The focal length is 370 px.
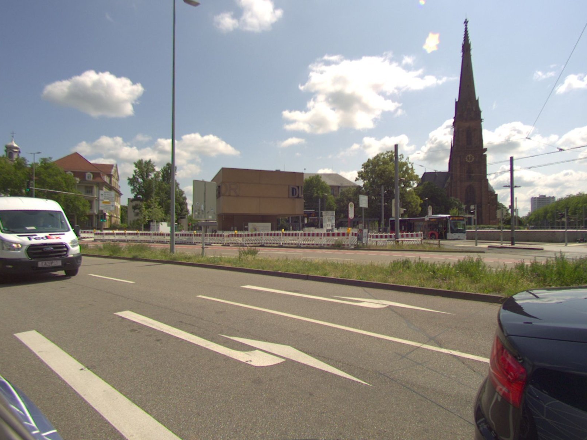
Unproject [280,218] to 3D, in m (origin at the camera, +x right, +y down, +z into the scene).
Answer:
(-1.60, -0.18, 47.37)

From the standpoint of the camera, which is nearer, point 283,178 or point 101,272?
point 101,272

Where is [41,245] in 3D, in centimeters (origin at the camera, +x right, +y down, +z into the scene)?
(-711, 68, 1069)

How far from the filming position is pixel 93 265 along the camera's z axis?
1499 cm

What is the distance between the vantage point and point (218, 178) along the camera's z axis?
4127 centimetres

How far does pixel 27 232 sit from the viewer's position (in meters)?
10.9

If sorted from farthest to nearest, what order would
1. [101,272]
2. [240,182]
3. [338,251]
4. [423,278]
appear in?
[240,182] → [338,251] → [101,272] → [423,278]

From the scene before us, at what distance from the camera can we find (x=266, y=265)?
37.9ft

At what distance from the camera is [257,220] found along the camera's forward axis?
4311cm

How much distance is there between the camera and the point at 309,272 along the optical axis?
32.2 feet

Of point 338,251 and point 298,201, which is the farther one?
point 298,201

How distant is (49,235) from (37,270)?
1.10 metres

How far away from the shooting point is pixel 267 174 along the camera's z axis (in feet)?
131

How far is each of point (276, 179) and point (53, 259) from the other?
30.5 m

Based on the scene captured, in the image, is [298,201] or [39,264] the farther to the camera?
[298,201]

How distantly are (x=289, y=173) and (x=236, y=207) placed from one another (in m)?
7.02

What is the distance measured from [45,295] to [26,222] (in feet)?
17.8

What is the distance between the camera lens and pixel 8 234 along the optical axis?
34.6 ft

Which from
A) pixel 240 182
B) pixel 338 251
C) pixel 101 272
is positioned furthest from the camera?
pixel 240 182

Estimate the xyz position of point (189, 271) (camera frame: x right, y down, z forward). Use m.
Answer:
(-3.36, 1.63, 12.07)

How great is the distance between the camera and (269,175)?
40075mm

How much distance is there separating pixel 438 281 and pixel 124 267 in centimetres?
1127

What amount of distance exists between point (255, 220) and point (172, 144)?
2623 cm
